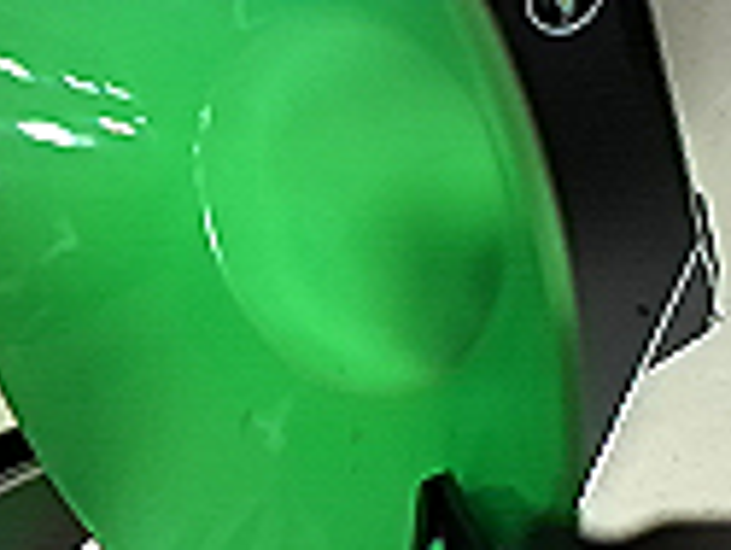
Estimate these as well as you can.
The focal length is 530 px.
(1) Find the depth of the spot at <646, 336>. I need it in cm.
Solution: 40.8 cm
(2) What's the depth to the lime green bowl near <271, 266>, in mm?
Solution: 188 mm
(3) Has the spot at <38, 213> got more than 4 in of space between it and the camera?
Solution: yes
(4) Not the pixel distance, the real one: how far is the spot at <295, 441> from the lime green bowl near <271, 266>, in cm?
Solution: 6.1 cm
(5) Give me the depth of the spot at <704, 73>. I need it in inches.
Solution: 23.4 in
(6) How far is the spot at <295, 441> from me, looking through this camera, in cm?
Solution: 18.4 cm
